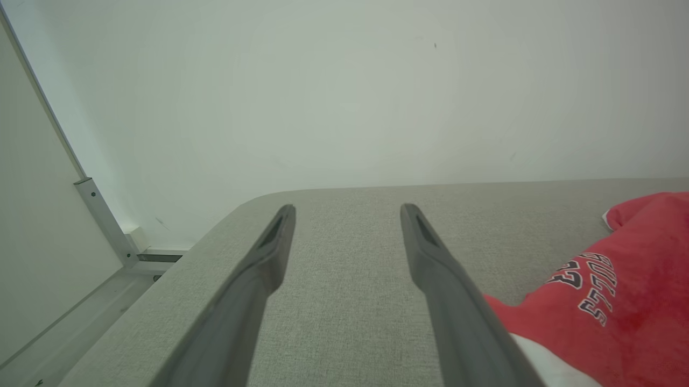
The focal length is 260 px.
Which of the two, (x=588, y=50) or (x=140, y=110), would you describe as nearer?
(x=588, y=50)

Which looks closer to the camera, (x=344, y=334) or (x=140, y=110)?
(x=344, y=334)

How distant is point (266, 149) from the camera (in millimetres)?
702

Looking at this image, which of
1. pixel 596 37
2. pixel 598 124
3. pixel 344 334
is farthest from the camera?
pixel 598 124

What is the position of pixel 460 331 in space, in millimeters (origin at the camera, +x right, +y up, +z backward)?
(32, -35, -71)

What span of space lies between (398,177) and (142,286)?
97.6 centimetres

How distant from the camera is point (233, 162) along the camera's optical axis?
0.735m

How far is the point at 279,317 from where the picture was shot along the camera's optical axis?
262 millimetres

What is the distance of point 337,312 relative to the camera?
259mm

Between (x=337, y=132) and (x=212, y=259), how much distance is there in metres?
0.416

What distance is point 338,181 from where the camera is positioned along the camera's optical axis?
27.74 inches

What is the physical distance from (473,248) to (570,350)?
15.1 centimetres

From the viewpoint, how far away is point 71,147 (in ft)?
2.401

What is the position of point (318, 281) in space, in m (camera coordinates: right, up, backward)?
(-0.030, -0.088, -0.296)

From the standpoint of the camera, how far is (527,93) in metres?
0.547

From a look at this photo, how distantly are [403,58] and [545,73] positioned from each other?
29.5 centimetres

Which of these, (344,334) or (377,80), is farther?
(377,80)

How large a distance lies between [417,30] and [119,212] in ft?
3.555

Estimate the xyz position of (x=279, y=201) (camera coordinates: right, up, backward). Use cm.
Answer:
(-12.7, 0.5, -51.0)

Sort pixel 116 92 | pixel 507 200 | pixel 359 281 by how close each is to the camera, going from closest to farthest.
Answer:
1. pixel 359 281
2. pixel 507 200
3. pixel 116 92

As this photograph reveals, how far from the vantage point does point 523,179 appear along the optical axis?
0.625 m

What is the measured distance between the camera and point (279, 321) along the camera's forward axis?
258 millimetres

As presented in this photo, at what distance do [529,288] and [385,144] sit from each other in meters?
0.464
